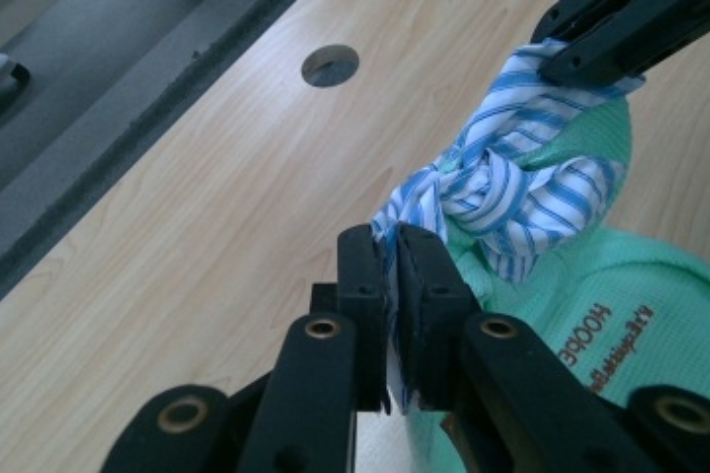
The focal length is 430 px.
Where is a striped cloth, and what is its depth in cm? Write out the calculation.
Pixel: (523, 209)
Endpoints: (463, 129), (581, 231)
Size in the image = sqrt((581 - 463)**2 + (231 - 129)**2) = 156 px
Physical size ~ 4.3 cm
Distance from the camera = focal length * physical size / size in the image = 430 * 4.3 / 156 = 11.9 cm
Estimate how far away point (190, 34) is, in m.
1.332
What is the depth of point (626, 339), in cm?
21.2
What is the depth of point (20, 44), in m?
1.506
